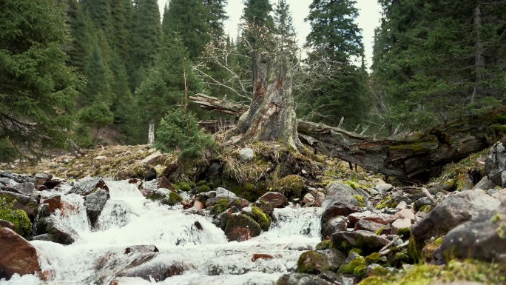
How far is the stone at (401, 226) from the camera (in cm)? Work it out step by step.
Endpoints: (391, 228), (411, 222)
True span: about 28.3 cm
Apparent span = sqrt((411 - 391)^2 + (228 - 222)^2) = 21 px
Focal length: about 390 px
Depth = focal length * true span / apparent span = 390 * 28.3 / 21 = 525.6 cm
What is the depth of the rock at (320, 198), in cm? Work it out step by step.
Endpoints: (320, 191), (319, 206)
True span: about 36.5 cm
Apparent span = sqrt((320 - 319)^2 + (206 - 191)^2) = 15 px
Depth = focal length * true span / apparent span = 390 * 36.5 / 15 = 949.0 cm
